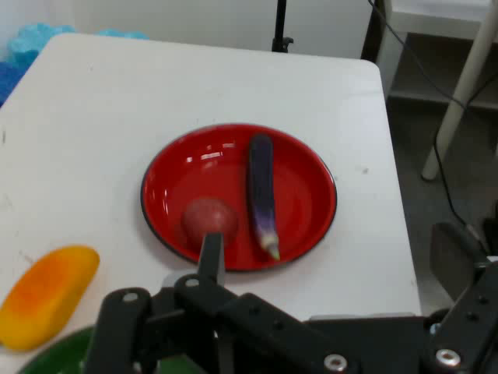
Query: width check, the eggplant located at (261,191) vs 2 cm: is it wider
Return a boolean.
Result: true
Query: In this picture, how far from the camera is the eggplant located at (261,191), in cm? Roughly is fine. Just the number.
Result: 58
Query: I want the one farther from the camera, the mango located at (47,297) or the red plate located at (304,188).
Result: red plate
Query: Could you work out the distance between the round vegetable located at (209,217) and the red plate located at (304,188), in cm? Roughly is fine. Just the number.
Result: 16
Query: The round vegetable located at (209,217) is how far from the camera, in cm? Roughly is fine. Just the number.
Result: 52
